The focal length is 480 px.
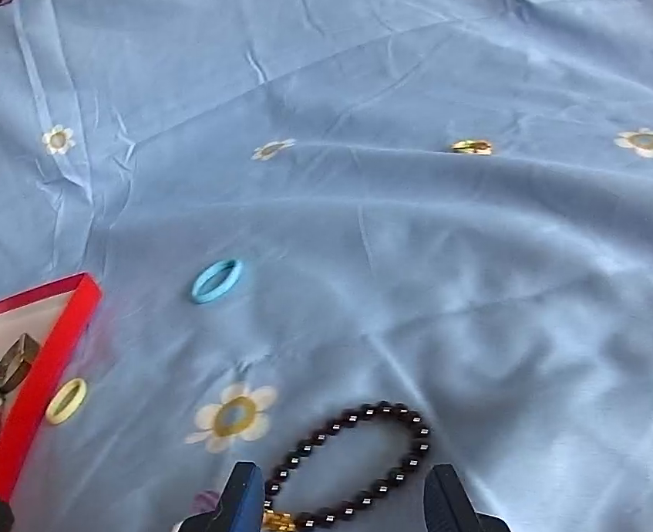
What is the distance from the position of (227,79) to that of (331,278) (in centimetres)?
36.7

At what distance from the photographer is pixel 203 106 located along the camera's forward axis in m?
0.54

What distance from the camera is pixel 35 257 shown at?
56.9 cm

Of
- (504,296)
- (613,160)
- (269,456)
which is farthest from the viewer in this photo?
(613,160)

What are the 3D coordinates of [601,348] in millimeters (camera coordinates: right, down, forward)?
(115, 30, 173)

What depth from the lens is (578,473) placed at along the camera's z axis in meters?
0.13

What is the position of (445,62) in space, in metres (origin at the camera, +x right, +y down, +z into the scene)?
(0.116, -0.209, 0.440)

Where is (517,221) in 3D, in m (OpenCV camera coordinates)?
(0.104, -0.027, 0.246)

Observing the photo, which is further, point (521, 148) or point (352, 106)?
point (352, 106)

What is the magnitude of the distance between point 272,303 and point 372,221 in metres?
0.08

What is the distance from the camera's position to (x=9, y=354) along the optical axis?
373 mm

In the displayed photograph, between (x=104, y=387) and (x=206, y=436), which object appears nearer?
(x=206, y=436)

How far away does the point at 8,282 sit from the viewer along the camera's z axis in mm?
568

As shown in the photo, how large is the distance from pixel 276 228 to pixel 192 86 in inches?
12.47

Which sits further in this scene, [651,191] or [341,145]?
[341,145]

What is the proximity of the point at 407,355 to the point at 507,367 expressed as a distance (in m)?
0.05

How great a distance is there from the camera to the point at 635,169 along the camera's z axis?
0.26m

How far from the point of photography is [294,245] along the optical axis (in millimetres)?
316

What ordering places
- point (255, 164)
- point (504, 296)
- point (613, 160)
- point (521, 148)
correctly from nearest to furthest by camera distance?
point (504, 296)
point (613, 160)
point (521, 148)
point (255, 164)

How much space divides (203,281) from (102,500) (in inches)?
6.63

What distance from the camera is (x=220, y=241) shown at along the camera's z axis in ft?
1.19

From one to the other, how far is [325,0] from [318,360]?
44.5 cm

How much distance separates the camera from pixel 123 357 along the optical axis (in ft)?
1.02
